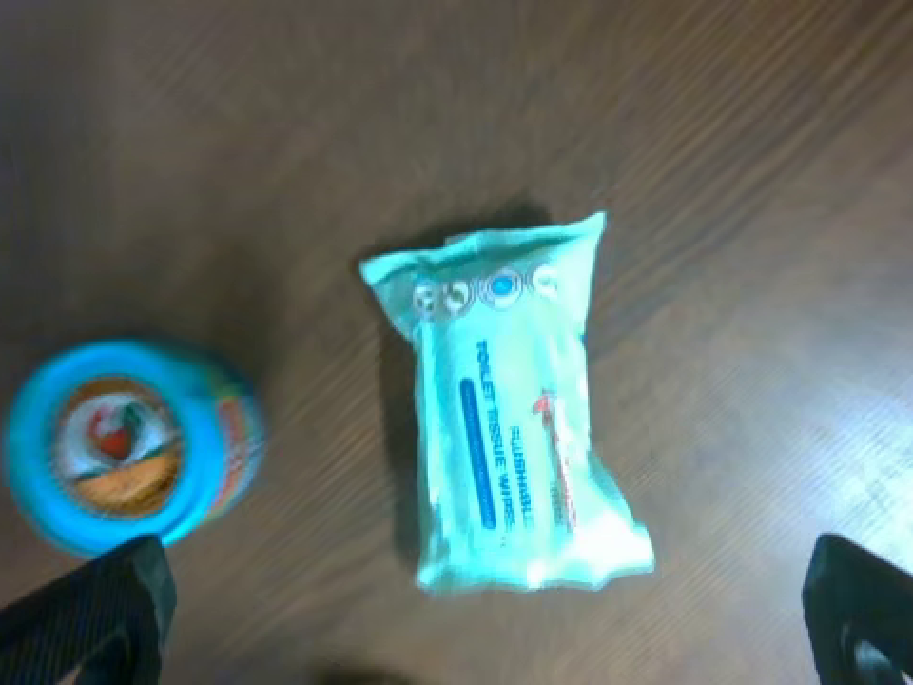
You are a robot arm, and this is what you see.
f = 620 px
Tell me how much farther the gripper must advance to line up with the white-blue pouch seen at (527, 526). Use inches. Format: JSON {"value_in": 3.3}
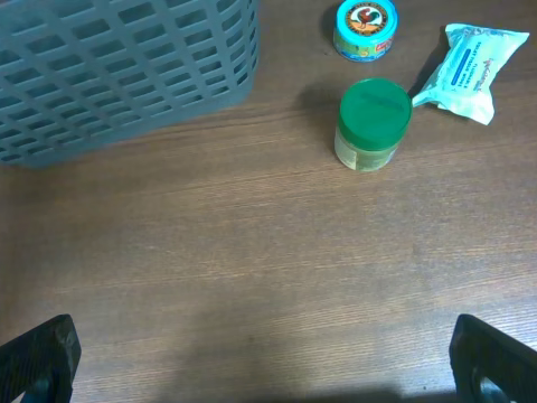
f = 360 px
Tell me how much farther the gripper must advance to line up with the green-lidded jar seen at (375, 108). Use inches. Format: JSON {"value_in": 10.7}
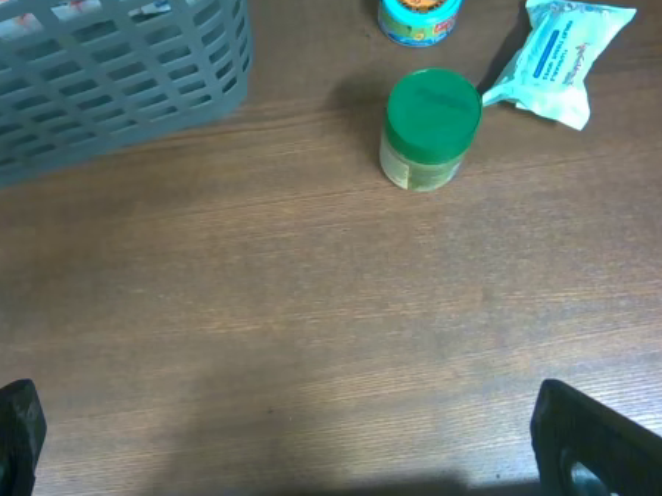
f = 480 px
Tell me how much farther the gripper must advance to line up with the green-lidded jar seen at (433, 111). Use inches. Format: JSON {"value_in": 10.6}
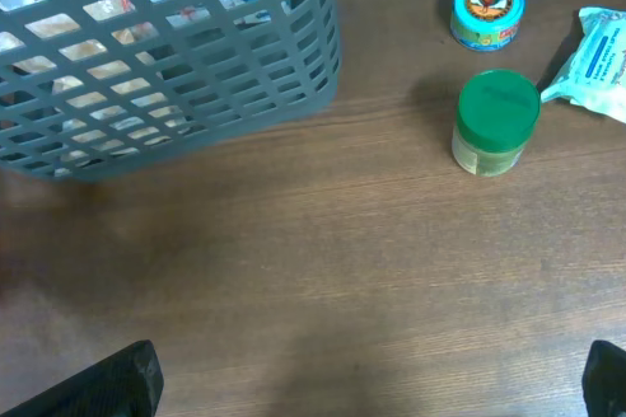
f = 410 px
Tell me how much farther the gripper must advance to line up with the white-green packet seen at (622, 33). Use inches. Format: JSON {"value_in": 14.3}
